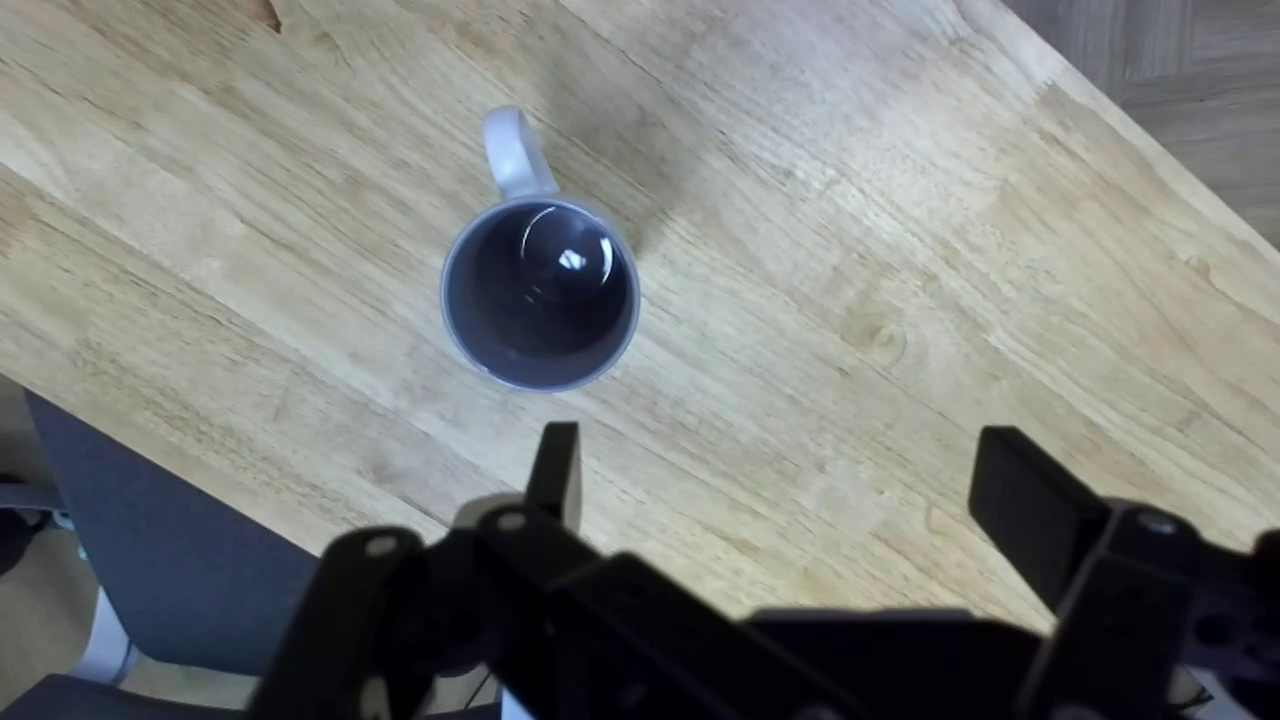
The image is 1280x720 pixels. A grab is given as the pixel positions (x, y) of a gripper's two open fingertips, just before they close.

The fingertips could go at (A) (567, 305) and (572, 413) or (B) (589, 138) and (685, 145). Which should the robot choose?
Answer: A

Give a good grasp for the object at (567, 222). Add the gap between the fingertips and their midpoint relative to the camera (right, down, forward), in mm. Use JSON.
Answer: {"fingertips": [[456, 228], [653, 263]], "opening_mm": 90, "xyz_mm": [-40, -54, 332]}

